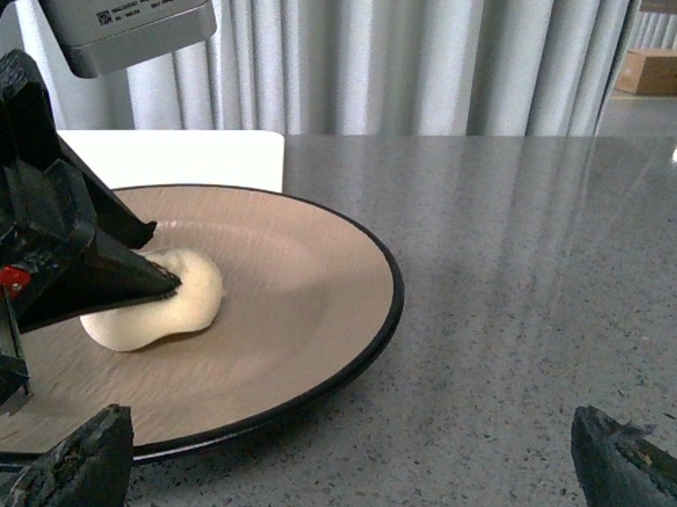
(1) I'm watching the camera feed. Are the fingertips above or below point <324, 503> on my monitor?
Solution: Above.
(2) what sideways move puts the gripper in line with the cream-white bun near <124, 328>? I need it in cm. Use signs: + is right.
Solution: -8.3
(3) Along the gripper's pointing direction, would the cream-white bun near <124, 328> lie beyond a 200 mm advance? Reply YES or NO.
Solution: NO.
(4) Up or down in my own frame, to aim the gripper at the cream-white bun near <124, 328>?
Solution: down
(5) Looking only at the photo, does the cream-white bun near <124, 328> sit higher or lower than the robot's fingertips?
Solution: Higher.
